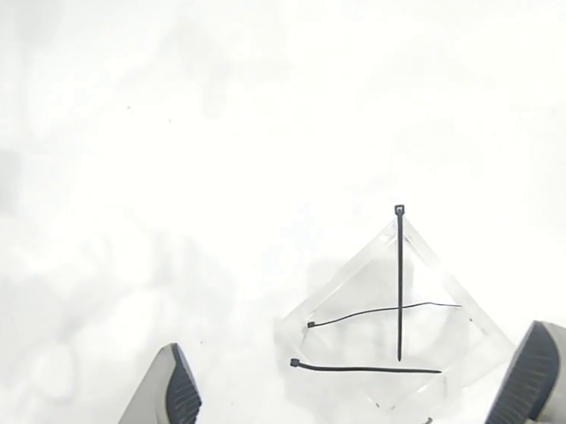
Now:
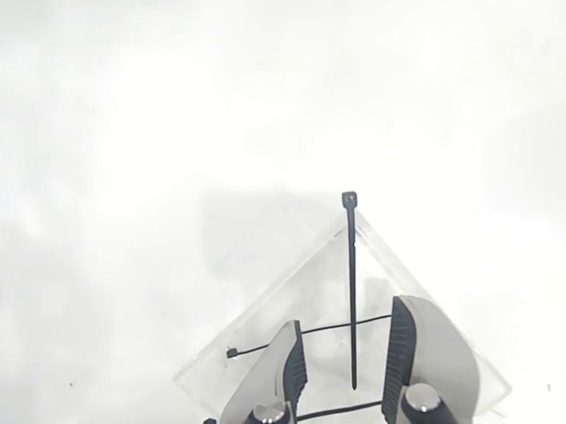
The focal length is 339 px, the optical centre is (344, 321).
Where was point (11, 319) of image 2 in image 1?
[174, 291]
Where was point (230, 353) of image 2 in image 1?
[309, 324]
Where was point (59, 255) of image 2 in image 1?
[209, 251]
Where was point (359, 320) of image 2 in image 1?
[405, 305]
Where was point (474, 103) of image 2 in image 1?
[498, 150]
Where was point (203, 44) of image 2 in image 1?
[314, 121]
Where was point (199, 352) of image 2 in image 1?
[287, 322]
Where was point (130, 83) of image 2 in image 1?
[267, 145]
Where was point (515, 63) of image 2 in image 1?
[529, 122]
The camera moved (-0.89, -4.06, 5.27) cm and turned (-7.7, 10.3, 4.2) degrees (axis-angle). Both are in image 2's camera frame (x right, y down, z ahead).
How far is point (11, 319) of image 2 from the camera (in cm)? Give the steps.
In image 1: (174, 291)
Lens distortion: small
With the camera's turn undone = (174, 291) rotated by (7.7, -10.3, -4.2) degrees = (81, 255)
Parallax in x = 81 - 11 = 70 px
Pixels from centre = 81 - 344 = -263 px
Depth = (focal length × move right - pixels from centre × move ahead) / parallax = (339 × (-0.89) - (-263) × 5.27) / 70 = (-301.71 - (-1386.01)) / 70 = 1084.3 / 70 = 15.5 cm
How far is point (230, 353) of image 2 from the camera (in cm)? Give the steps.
In image 1: (309, 324)
Lens distortion: small
With the camera's turn undone = (309, 324) rotated by (7.7, -10.3, -4.2) degrees = (244, 282)
Parallax in y = 282 - 353 = -71 px
Pixels from centre = 282 - 321 = -39 px
Depth = (focal length × move down - pixels from centre × move ahead) / parallax = (339 × (-4.06) - (-39) × 5.27) / (-71) = (-1376.34 - (-205.53)) / (-71) = -1170.81 / (-71) = 16.5 cm
